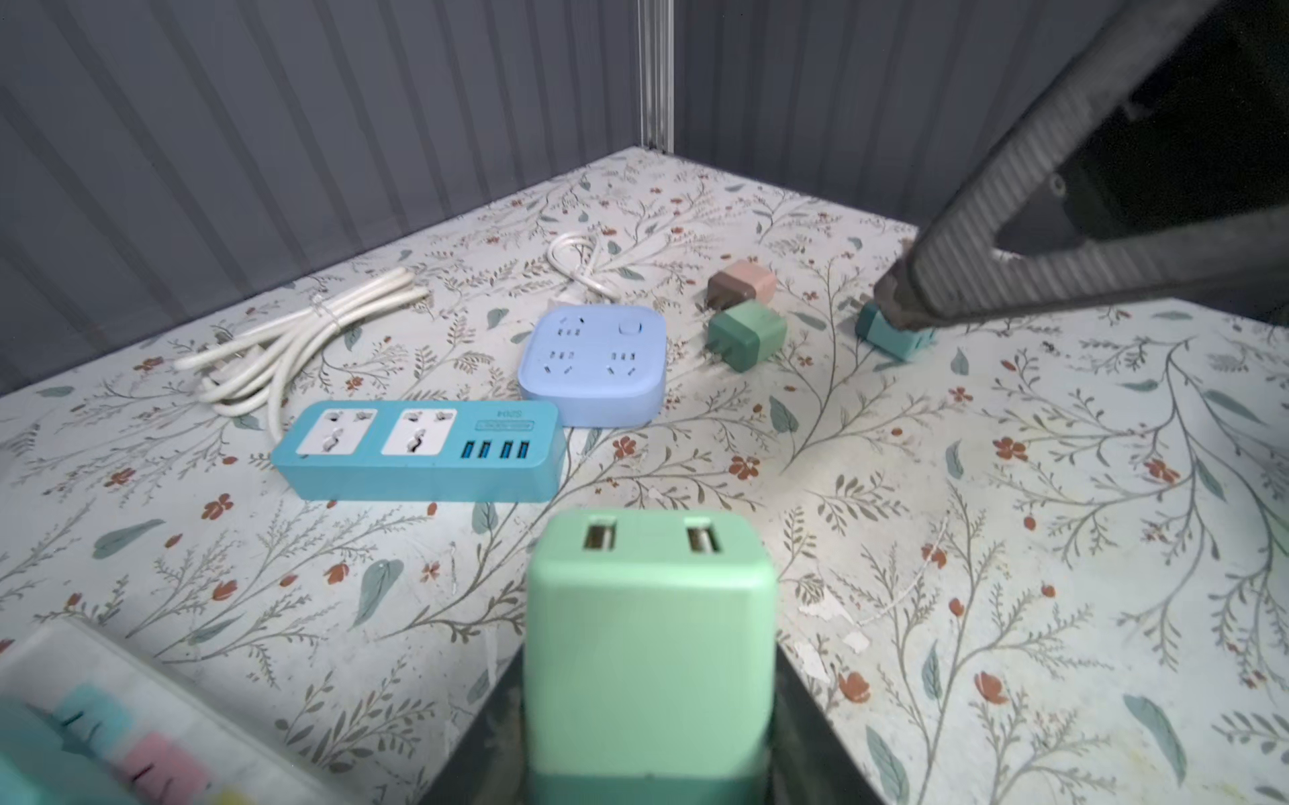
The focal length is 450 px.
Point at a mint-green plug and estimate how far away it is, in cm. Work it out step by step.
Position in the image: (648, 628)
Endpoints: (523, 657), (775, 657)
Span in the image = 775 - 523 = 252 px
Physical span ≈ 3.9 cm
Distance from the camera = focal length · physical span / span in the image = 450 · 3.9 / 252 = 7.0 cm
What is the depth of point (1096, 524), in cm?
24.1
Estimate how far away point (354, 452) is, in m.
0.254
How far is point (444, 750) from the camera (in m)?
0.184
